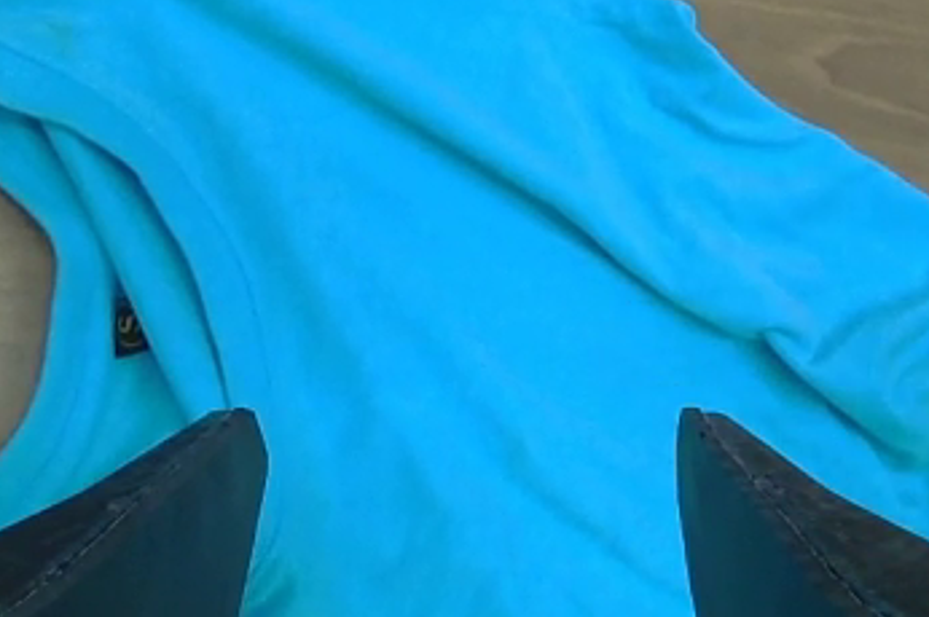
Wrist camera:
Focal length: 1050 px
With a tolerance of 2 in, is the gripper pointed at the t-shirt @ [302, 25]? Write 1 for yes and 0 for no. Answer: 0
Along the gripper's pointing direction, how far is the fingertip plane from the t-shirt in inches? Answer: 7.9 in
